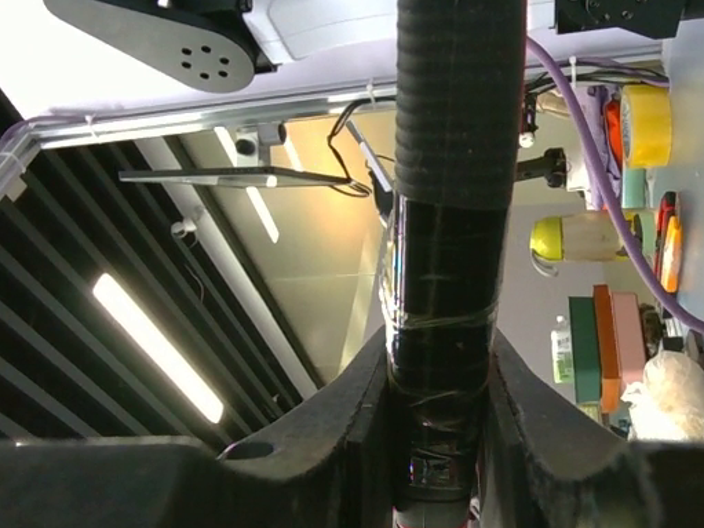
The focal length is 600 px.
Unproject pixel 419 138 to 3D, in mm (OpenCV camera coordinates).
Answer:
(10, -18, 83)

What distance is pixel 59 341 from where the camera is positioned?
2883 millimetres

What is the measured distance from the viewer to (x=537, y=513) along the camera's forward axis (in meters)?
0.060

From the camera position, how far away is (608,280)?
6.554 ft

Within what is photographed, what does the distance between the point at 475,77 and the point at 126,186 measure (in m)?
3.158

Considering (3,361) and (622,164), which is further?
(3,361)

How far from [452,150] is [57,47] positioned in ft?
3.041

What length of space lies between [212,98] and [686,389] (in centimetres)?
71.5

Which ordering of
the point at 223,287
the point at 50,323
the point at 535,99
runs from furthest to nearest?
1. the point at 223,287
2. the point at 50,323
3. the point at 535,99

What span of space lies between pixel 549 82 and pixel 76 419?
2.853m

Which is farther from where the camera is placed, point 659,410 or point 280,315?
point 280,315

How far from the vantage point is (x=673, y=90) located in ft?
2.123

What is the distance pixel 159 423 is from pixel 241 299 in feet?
2.787

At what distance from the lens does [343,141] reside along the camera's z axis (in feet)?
2.992

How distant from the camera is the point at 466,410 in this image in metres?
0.101

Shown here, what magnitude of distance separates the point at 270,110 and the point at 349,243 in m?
2.672

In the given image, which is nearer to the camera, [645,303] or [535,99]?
[535,99]

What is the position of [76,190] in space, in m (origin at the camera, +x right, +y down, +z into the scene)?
(-1.159, -0.313, 2.730)

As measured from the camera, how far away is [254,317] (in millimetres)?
3942

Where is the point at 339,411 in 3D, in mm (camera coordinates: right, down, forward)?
(-2, 22, 89)

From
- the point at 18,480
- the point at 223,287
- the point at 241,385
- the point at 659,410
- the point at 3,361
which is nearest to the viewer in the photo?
the point at 18,480

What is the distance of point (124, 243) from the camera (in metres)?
3.017

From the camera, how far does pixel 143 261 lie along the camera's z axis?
10.399ft
